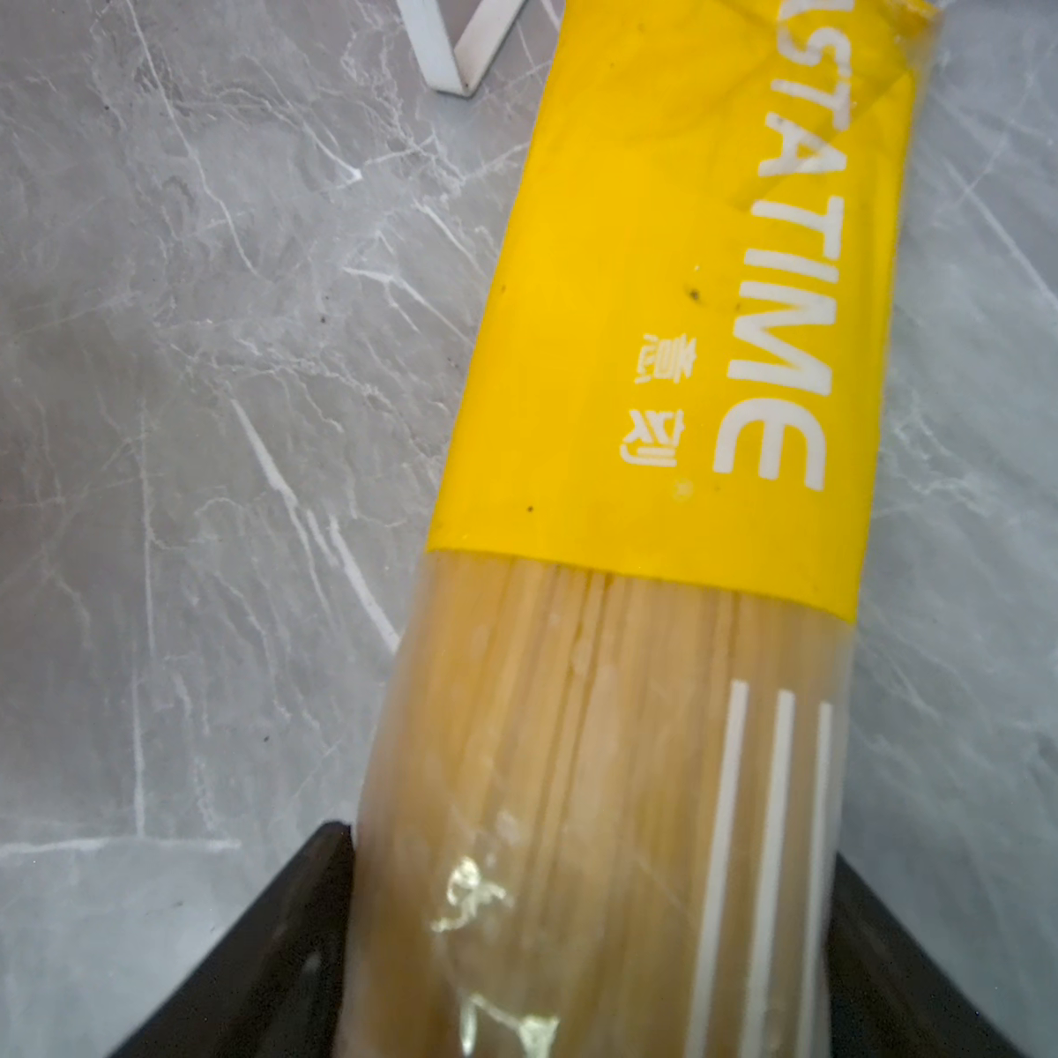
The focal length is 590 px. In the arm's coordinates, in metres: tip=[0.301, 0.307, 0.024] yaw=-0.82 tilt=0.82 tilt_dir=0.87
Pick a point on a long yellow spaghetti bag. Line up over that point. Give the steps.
Long yellow spaghetti bag: pixel (704, 112)
Where the gripper would land: (581, 855)
Gap right in the picture ≈ 0.026 m
Gap up in the picture ≈ 0.128 m
Picture right, in the arm's axes = (cos(yaw), sin(yaw)) = (cos(-0.82), sin(-0.82)) = (0.682, -0.731)
Picture up, in the arm's axes = (-sin(yaw), cos(yaw)) = (0.731, 0.682)
Move = gap right × picture right + gap up × picture up = 0.026 × (0.682, -0.731) + 0.128 × (0.731, 0.682) = (0.111, 0.068) m
Target = tip + move = (0.301, 0.307) + (0.111, 0.068) = (0.412, 0.375) m
Distance to move = √(0.111² + 0.068²) = 0.130 m
Already lined up (within 0.02 m)? 0.130 ≥ 0.02, so no
